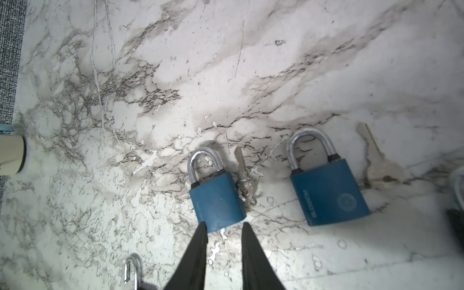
**Question:** Cropping away the half of the image without the key at pixel (385,171), which half would be kept, right or left?
[A] left [B] right
**Answer:** B

**Question:** Would it be wrong to deny that the key at pixel (385,171) is to the left of the steel shackle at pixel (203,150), from the camera's perspective?
[A] no [B] yes
**Answer:** A

**Question:** If depth keying removed only the more distant of the steel shackle and the key at pixel (385,171), would the key at pixel (385,171) disappear from the picture?
[A] yes [B] no
**Answer:** B

